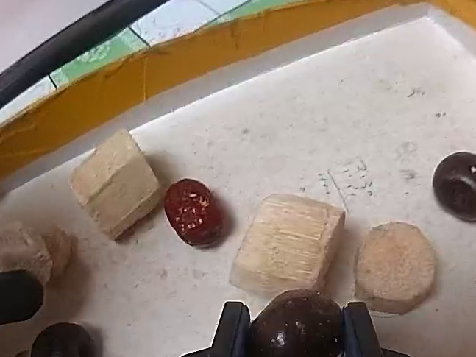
If the camera fired its flash, would the red date catch less of that light than the dark round fruit at (293,341)?
yes
Lowering the maximum range of a depth filter until one of the dark round fruit at (293,341) or the red date is dropped, which goes first?
the red date
Trimming the picture strip by strip from its bottom, does the dark round fruit at (293,341) survive longer than the red date?
no
If rows were numbered upward starting from the bottom edge, which of the beige sugarcane chunk or the dark round fruit at (293,341) would be in a lower-numbered row?
the dark round fruit
Would moving the gripper rightward in the image take it from the red date toward the beige sugarcane chunk?
no
Does the beige sugarcane chunk appear somewhere other than right of the photo's centre?
yes
